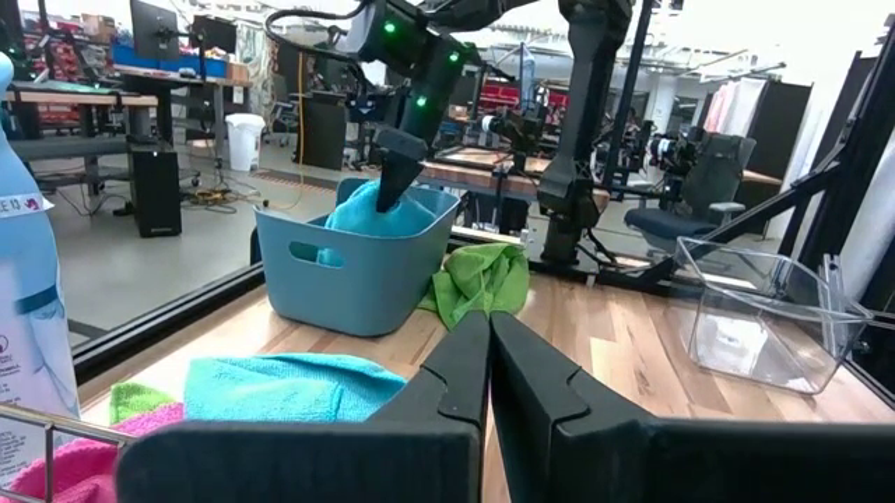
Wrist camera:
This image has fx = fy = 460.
[request] Does the left side of the frame lie nearer to the teal towel at [309, 386] than the right side does?
[reply] yes
[request] Which way should the teal towel at [309, 386] slide to reach the farther side edge of the photo, right or left?
[reply] right
